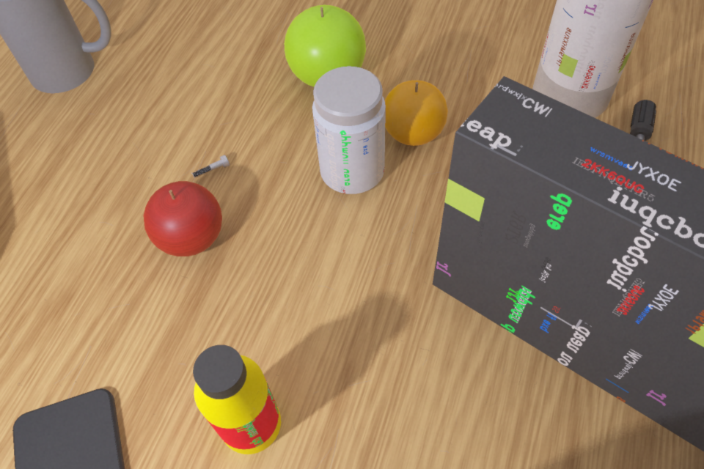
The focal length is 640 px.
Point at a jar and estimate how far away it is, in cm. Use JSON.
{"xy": [350, 129], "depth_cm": 51.3}
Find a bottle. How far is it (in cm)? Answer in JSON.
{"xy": [235, 399], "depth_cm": 39.1}
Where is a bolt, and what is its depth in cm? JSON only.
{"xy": [213, 166], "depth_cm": 60.4}
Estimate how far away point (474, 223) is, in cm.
43.1
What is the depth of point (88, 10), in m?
0.745
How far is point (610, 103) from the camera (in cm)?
63.9
